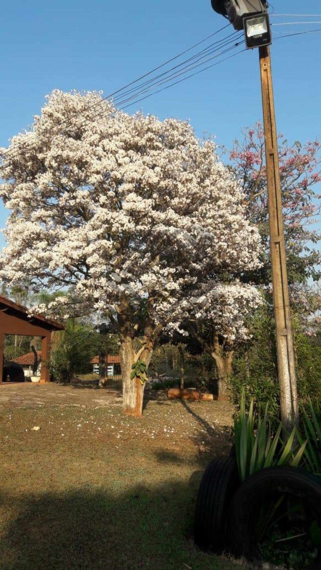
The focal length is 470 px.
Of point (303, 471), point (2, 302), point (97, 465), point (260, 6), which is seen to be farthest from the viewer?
point (2, 302)

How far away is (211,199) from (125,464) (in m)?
9.65

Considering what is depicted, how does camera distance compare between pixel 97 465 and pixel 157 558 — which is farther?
pixel 97 465

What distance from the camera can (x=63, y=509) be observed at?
21.2ft

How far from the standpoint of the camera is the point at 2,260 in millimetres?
15312

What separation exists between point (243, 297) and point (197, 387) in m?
12.9

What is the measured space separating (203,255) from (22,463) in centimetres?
916

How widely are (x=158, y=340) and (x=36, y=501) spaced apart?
11965 mm

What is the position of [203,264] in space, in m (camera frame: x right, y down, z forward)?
(1.46, -0.71, 15.95)

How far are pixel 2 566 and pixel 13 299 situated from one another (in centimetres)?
6098

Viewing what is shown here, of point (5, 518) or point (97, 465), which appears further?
point (97, 465)

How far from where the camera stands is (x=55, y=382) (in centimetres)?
2942

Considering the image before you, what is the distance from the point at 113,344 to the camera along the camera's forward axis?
106 feet

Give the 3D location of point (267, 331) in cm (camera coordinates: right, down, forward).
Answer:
(208, 90, 916)

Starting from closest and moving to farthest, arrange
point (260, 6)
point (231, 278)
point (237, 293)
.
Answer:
1. point (260, 6)
2. point (237, 293)
3. point (231, 278)

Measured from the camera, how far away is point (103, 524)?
6.00 metres

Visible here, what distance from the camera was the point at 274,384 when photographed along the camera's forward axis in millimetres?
8438

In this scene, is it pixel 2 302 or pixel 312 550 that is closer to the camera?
pixel 312 550

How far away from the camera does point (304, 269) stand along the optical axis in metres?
21.5

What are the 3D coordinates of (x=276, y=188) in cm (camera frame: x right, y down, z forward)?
(181, -150, 733)

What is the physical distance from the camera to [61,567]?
4812 millimetres

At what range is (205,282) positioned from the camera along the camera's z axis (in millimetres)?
17875

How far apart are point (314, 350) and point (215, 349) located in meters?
14.9
